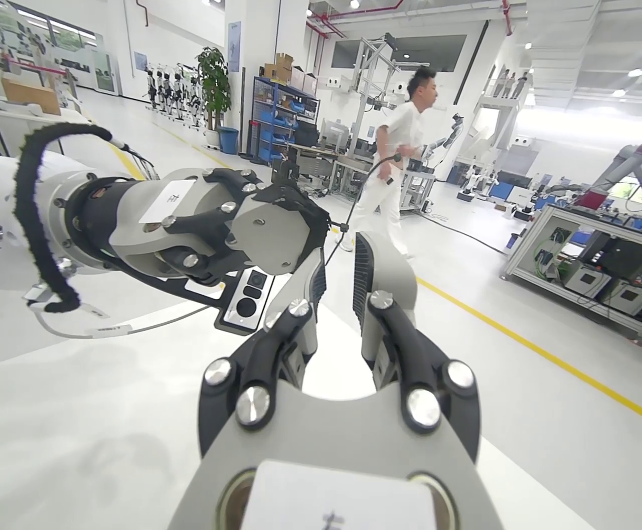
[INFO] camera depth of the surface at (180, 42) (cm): 515
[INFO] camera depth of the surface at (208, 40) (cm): 533
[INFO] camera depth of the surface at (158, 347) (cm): 37
